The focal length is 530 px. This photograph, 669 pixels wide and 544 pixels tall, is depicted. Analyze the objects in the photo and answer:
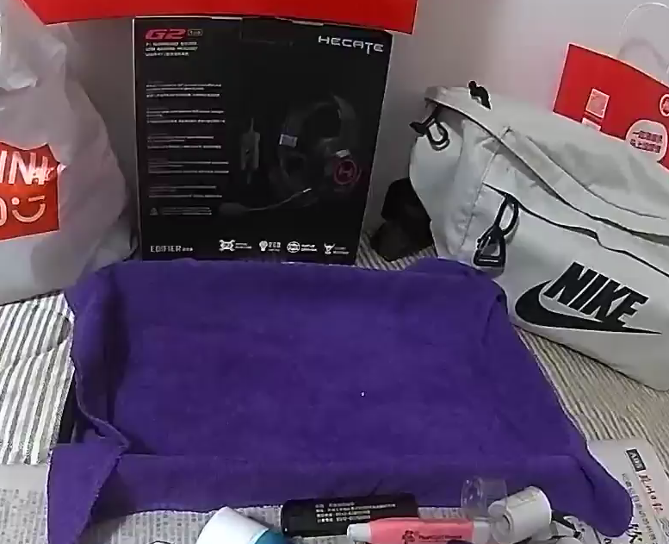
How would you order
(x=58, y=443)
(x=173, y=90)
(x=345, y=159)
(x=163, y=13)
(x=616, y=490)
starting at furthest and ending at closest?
(x=345, y=159), (x=173, y=90), (x=163, y=13), (x=616, y=490), (x=58, y=443)

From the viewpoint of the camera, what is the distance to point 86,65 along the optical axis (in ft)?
1.401

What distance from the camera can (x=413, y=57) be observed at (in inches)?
21.09

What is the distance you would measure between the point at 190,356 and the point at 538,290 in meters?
0.306

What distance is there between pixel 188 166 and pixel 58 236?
0.127 meters

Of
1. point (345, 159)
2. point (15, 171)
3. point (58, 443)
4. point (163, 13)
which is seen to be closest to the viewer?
point (58, 443)

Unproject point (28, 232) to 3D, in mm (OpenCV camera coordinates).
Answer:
(-229, -43, 361)

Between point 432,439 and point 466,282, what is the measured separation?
0.169 meters

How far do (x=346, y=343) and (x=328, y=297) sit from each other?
48 millimetres

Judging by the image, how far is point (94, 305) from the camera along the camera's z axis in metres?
0.360

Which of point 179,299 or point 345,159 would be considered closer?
point 179,299

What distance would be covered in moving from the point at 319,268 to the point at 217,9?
231mm

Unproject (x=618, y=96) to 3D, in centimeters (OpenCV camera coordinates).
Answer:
(30.5, -20.7, 49.0)

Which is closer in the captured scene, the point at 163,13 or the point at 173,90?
the point at 163,13

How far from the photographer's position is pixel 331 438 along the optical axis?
32.7cm

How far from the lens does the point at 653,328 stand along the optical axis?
0.432m

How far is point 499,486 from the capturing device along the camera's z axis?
28.1 cm

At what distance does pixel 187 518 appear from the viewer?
0.262 metres

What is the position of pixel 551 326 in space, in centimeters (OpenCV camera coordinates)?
(20.5, 3.9, 47.0)

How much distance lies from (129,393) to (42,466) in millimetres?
80

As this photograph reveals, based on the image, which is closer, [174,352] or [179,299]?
[174,352]

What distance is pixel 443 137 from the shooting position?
0.499 metres

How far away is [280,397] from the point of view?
0.351 m
